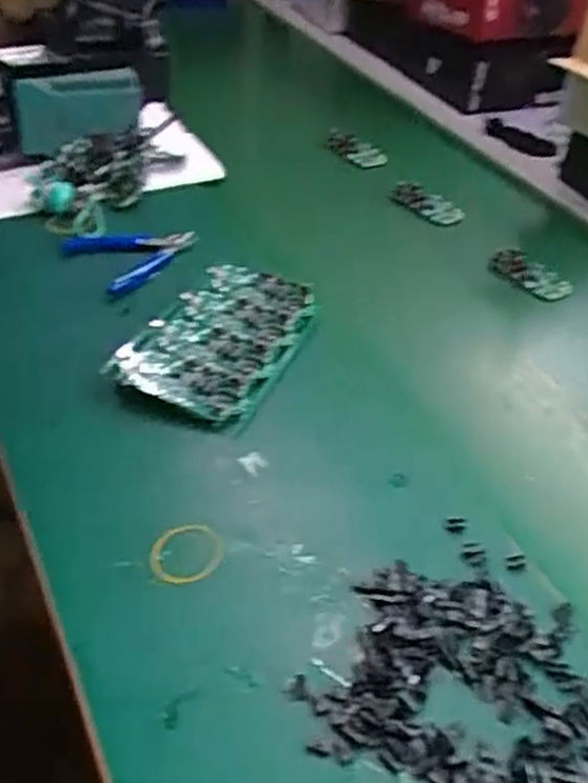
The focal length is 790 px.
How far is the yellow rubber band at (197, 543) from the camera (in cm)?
53.1
